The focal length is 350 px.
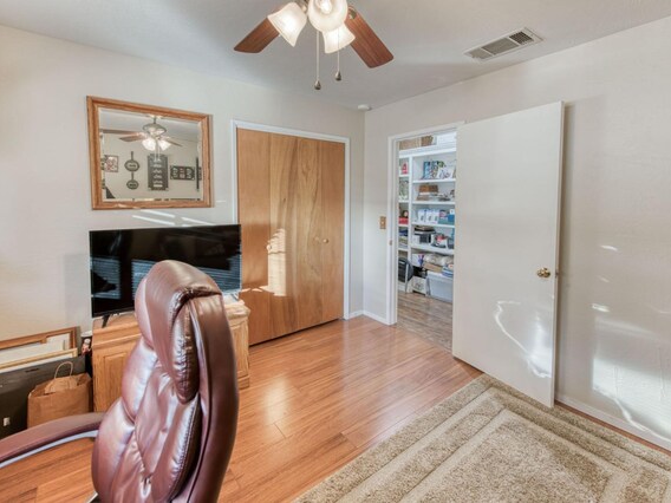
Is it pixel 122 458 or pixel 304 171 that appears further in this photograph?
pixel 304 171

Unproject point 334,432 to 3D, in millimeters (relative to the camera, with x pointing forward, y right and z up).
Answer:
(2084, -3, -1084)

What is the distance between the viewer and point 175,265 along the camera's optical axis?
945mm

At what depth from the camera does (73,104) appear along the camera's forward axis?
2.29m

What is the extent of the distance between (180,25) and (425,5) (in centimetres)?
138

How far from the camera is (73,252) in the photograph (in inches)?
92.8

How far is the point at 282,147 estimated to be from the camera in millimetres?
3296

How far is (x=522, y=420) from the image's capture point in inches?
85.3

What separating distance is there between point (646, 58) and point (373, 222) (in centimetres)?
248

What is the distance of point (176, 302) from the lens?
29.7 inches

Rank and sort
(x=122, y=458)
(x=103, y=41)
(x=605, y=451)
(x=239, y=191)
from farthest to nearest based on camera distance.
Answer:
(x=239, y=191), (x=103, y=41), (x=605, y=451), (x=122, y=458)

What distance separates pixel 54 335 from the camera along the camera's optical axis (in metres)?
2.31

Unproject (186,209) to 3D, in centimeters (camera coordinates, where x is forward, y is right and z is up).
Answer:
(280, -119, 34)

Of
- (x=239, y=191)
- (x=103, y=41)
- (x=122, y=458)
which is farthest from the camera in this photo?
(x=239, y=191)

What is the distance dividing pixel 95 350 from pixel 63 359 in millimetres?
307

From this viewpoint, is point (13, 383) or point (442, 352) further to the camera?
point (442, 352)

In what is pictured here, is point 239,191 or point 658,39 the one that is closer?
point 658,39

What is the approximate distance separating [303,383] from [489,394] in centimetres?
135

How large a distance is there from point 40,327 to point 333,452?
203 cm

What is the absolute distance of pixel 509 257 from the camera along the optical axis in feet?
8.21

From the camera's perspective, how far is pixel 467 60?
8.11 ft

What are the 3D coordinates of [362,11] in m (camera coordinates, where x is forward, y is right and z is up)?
(1.86, 0.14, 1.28)

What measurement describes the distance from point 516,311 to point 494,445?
947mm
